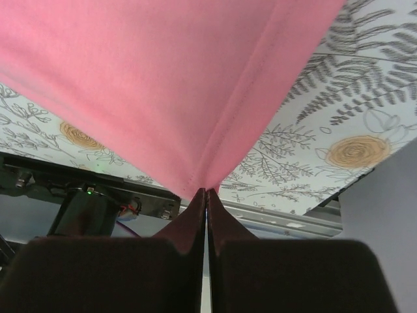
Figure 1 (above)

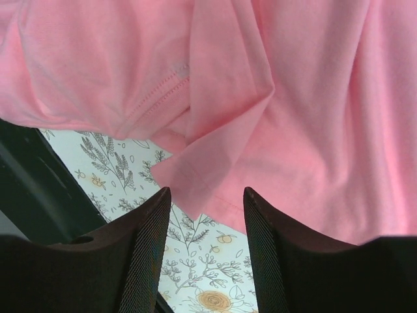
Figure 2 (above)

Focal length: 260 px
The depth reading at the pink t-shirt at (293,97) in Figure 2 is 15 centimetres.
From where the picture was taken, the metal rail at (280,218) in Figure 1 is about 31 centimetres away.
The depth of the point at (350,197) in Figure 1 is 27 centimetres.
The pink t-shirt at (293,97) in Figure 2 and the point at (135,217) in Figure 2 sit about 11 centimetres from each other.
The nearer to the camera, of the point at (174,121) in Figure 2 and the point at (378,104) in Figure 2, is the point at (378,104) in Figure 2.
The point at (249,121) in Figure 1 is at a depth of 14 centimetres.
